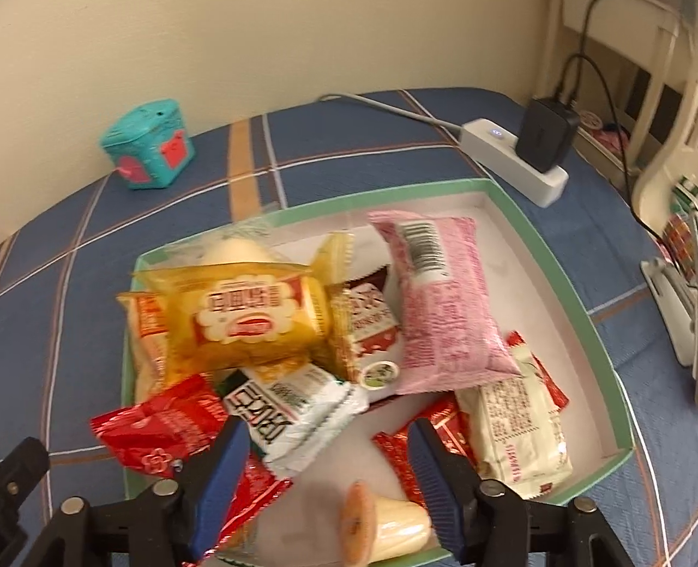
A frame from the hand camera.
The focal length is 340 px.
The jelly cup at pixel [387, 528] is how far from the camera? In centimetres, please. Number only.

11.4

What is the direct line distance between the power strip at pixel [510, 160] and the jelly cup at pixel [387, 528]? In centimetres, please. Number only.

31.5

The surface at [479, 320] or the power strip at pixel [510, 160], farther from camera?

power strip at pixel [510, 160]

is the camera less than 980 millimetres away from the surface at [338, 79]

yes

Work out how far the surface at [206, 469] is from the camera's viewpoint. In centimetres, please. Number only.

7.2

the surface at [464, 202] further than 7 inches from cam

yes

